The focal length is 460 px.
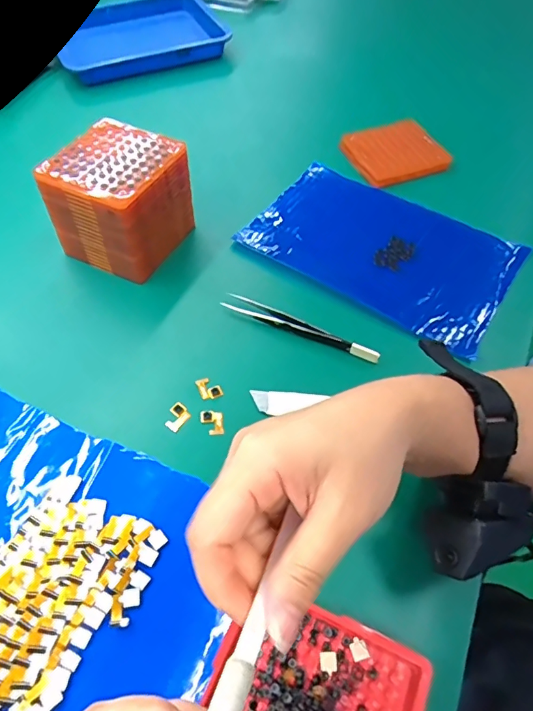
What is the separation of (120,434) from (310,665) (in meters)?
0.17

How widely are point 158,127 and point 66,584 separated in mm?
476

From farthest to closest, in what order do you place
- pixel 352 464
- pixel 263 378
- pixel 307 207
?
pixel 307 207 → pixel 263 378 → pixel 352 464

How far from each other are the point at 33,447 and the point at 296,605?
214 millimetres

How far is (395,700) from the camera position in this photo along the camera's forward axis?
0.755 feet

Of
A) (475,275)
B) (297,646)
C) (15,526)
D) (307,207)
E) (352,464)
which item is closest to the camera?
(352,464)

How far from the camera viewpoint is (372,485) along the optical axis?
0.19 m

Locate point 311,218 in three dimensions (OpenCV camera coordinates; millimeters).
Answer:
(42, -127, 431)

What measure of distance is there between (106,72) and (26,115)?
0.11 meters

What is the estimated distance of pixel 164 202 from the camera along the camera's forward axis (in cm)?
36.6

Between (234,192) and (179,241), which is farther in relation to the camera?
(234,192)

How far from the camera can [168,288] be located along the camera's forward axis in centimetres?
38.9

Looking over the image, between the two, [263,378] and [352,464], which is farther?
[263,378]

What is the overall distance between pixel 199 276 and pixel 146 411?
0.13m

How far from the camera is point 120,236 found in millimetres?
351

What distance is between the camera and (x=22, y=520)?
0.28 meters

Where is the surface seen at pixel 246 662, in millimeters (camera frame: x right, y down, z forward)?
(-7, 107, 162)

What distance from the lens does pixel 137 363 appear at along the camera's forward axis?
340 mm

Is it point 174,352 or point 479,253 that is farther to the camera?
point 479,253

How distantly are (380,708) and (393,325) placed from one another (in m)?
0.24

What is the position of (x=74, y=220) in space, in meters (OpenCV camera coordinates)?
(-0.149, -0.105, 0.361)

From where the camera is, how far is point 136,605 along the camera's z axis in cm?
25.3

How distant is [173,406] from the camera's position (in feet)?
1.05
